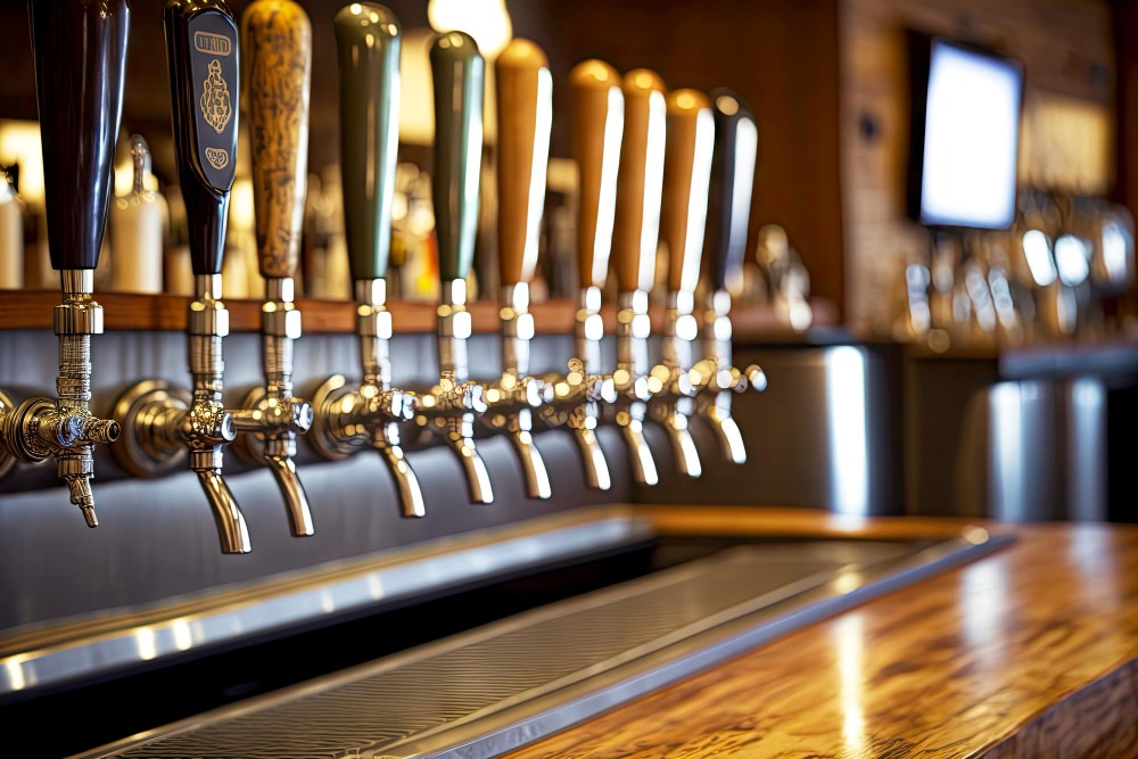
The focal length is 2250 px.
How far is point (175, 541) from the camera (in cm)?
201.5
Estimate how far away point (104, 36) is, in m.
1.503
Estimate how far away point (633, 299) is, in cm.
202.8
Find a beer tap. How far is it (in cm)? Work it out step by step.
Pixel: (456, 247)
Edge pixels: (456, 32), (473, 500)
Size in the image = sqrt((473 - 456)**2 + (500 - 32)**2) = 468 px
Real size ~ 36.8 cm
Depth = focal length * real size / size in the image = 2250 * 36.8 / 468 = 176.9 cm
